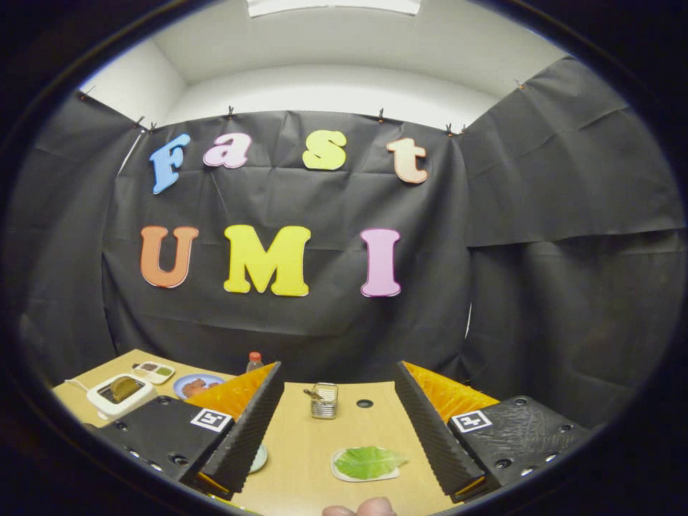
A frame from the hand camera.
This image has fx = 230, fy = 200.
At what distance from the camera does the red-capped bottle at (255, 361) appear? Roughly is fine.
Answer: Approximately 55 cm.
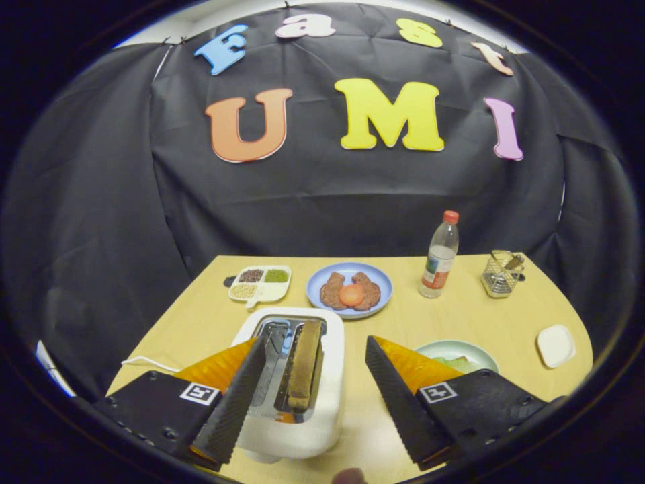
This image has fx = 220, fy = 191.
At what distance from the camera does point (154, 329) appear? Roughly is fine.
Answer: Approximately 39 cm.
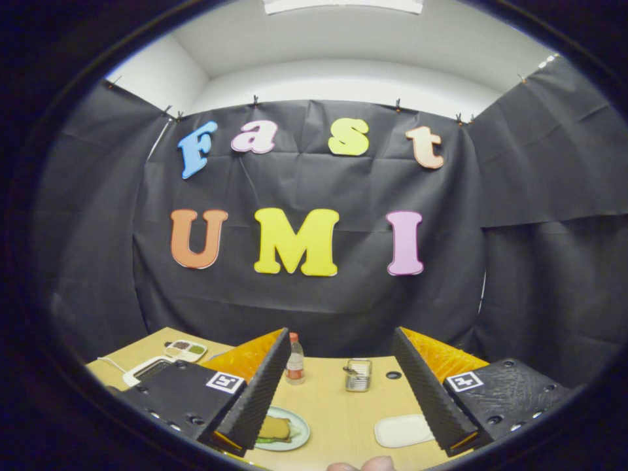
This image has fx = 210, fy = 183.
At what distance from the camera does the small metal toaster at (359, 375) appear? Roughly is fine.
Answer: Approximately 51 cm.
